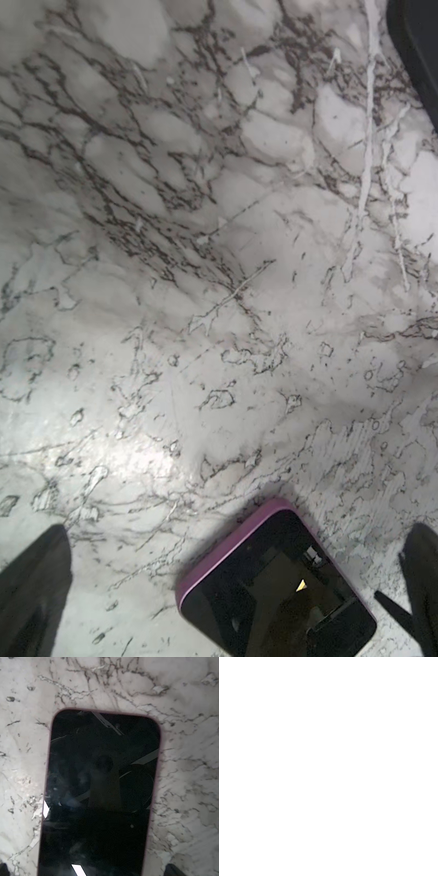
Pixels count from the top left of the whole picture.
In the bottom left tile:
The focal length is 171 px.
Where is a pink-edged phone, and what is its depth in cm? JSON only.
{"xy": [98, 815], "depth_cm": 11.9}
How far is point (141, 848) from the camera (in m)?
0.118
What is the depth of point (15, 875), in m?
0.128
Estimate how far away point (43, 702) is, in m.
0.121
